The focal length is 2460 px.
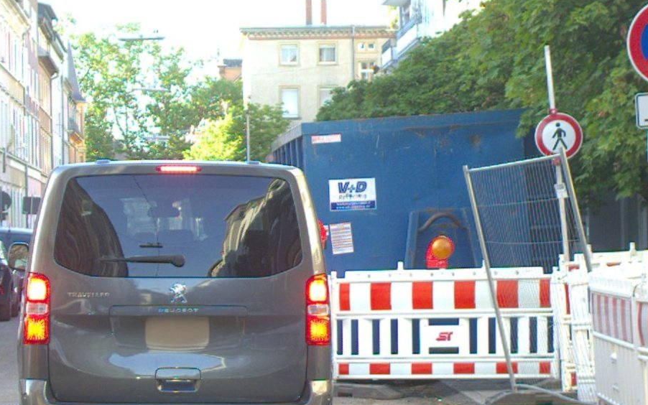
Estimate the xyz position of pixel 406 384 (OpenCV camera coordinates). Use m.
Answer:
(0.75, 1.63, 22.27)

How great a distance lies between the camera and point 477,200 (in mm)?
23880

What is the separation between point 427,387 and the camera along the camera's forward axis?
81.6 feet

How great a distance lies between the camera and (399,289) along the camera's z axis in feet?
73.5

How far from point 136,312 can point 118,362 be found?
299mm

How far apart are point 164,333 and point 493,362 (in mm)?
10368

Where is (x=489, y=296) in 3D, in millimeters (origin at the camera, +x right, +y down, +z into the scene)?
(1485, 837, 22124)

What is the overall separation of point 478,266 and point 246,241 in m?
10.1

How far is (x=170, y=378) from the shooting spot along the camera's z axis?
1381cm

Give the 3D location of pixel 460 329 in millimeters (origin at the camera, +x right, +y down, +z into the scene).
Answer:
(1310, 1213, 23788)

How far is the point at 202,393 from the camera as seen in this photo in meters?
13.8

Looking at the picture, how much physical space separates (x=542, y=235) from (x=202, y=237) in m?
10.4

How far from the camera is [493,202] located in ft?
78.3

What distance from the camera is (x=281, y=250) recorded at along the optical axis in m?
14.0

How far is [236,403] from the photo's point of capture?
1382cm

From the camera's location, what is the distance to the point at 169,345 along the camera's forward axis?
1379cm
